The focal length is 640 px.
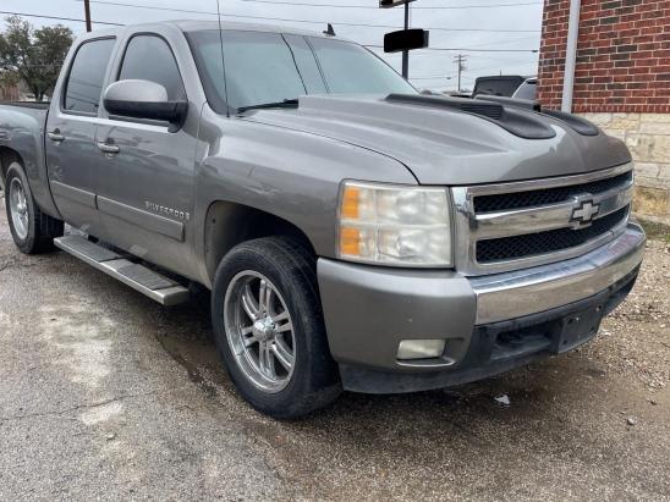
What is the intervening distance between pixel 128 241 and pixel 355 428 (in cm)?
199

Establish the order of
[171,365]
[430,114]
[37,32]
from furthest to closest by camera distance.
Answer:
[37,32]
[171,365]
[430,114]

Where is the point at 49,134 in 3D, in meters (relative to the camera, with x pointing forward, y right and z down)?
(4.87, -2.18, -0.89)

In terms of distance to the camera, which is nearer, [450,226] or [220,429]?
[450,226]

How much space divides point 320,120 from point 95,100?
7.28 ft

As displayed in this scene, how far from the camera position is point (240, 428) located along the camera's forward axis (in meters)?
2.97

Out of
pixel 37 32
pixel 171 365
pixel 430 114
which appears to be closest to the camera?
pixel 430 114

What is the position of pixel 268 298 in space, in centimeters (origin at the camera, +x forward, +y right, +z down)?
(296, -31, 22)

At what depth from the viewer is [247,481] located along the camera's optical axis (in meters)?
2.57

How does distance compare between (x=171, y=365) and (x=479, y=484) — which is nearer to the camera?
(x=479, y=484)

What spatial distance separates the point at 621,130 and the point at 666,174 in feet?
2.16

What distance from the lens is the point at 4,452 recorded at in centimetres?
276

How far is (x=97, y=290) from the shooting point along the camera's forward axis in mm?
5051

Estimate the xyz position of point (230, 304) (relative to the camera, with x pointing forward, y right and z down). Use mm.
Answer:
(3190, -522, 269)

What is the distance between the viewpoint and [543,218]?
2.58 metres

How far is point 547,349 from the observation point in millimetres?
2683

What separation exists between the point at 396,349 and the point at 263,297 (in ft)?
2.71

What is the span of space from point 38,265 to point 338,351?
4.16 m

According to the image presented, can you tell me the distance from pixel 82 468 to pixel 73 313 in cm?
206

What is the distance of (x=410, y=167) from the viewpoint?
2387 mm

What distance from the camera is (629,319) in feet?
14.4

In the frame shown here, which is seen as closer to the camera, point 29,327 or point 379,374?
point 379,374

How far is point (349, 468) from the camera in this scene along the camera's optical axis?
2690 mm
